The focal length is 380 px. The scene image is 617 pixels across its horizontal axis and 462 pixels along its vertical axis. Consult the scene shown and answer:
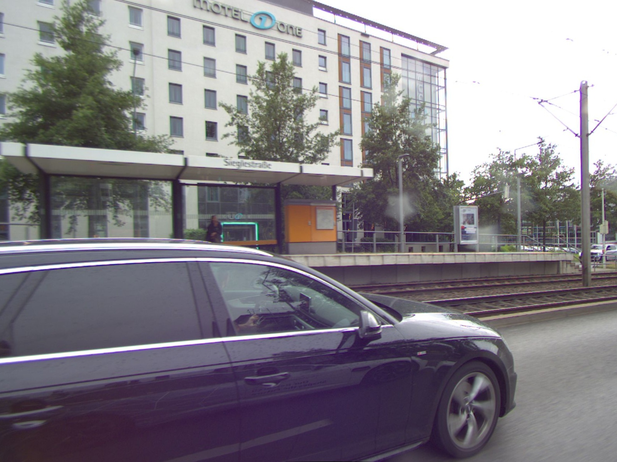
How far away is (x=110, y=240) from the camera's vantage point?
12247mm

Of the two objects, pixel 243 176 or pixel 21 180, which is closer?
pixel 243 176

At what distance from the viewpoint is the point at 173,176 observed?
1287cm

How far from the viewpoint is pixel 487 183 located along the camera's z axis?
3586cm

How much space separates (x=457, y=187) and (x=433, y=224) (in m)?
4.68

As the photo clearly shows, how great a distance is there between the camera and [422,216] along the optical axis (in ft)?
120

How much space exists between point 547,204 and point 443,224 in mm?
10646

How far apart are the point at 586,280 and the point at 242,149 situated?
24.6 m

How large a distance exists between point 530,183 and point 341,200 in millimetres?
19943

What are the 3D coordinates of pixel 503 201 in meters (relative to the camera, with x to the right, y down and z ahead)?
(18.25, -2.63, 34.50)

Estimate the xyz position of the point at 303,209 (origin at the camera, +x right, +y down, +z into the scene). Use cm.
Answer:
(-18, -79, 1456)

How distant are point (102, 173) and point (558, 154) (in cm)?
4278

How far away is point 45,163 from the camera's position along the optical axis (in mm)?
10764

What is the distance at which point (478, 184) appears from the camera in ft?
115

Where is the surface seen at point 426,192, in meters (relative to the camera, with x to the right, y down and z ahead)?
(11.77, -3.68, 37.12)

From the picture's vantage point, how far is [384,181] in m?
30.4

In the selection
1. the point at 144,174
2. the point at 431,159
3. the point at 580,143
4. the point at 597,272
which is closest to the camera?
the point at 144,174

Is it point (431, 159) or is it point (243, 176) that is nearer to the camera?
point (243, 176)

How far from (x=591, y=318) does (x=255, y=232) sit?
93.8ft

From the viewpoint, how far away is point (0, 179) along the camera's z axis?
736 inches

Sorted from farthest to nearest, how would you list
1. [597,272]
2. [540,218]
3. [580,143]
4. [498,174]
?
[540,218], [498,174], [597,272], [580,143]

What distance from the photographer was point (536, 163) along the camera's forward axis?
38.7 metres

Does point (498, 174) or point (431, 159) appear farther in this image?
point (498, 174)
